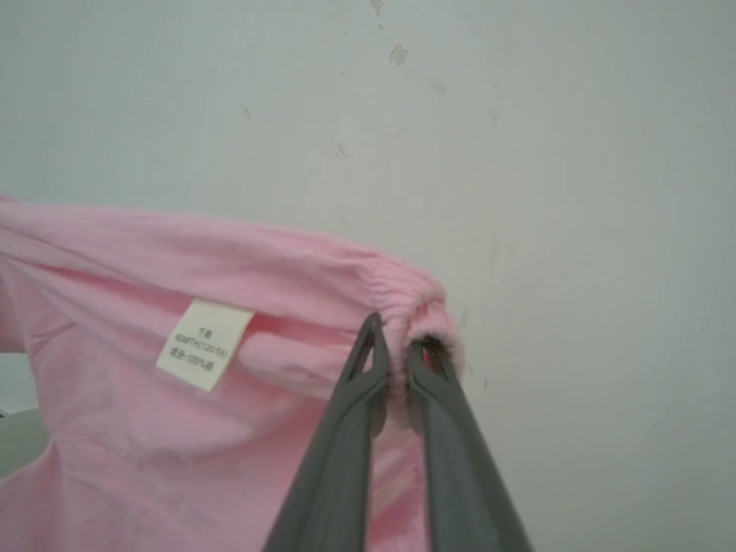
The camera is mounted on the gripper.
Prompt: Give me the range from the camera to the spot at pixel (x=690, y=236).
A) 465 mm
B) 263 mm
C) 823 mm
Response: B

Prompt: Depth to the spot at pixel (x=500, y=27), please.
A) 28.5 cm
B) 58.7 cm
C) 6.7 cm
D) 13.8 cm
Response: A

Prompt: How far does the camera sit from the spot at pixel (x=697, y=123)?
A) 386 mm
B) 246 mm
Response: B

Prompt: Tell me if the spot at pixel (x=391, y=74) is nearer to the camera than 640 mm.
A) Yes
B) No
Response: A

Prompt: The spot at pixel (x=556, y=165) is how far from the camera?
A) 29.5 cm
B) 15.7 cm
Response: A

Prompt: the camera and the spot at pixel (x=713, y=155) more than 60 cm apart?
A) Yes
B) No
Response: B

